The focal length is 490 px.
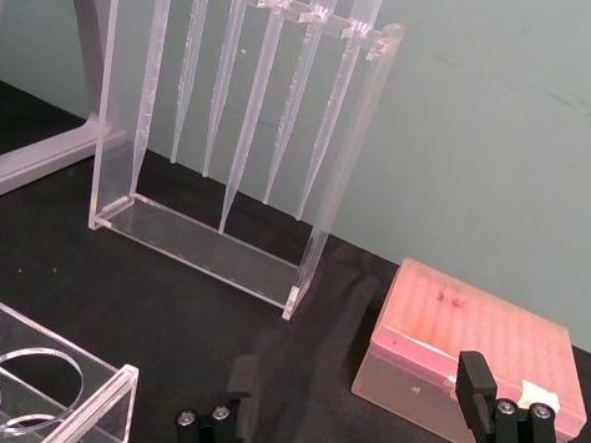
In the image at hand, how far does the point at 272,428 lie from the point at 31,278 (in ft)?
0.59

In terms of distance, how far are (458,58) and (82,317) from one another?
0.43m

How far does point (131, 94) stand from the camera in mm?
310

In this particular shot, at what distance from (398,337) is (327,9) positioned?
161 millimetres

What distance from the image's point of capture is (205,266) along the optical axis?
1.146 feet

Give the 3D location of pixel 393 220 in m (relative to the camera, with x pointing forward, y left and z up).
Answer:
(0.623, -0.126, 0.002)

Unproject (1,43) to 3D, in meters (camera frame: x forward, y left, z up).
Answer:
(0.861, 0.505, 0.308)

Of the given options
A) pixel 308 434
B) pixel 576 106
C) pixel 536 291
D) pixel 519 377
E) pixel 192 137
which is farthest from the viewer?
pixel 192 137

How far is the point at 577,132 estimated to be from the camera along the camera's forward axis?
493 mm

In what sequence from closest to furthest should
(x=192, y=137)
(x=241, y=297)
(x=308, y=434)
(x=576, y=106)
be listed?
(x=308, y=434), (x=241, y=297), (x=576, y=106), (x=192, y=137)

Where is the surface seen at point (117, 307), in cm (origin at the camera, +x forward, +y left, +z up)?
(31.2, 11.0, -5.3)

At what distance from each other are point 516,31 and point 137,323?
43.5 cm

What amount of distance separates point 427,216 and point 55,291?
427 mm

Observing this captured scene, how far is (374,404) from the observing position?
0.927 feet

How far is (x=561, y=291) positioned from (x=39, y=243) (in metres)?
0.56

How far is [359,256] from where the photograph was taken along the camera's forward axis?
1.253ft

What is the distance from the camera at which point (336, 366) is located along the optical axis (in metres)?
0.30

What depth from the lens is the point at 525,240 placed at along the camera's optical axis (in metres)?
0.57

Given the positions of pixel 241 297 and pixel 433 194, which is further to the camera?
pixel 433 194

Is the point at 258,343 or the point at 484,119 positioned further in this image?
the point at 484,119

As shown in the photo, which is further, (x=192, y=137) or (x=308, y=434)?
(x=192, y=137)

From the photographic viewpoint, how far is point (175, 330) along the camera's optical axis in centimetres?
30.7

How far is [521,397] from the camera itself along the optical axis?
0.21 metres
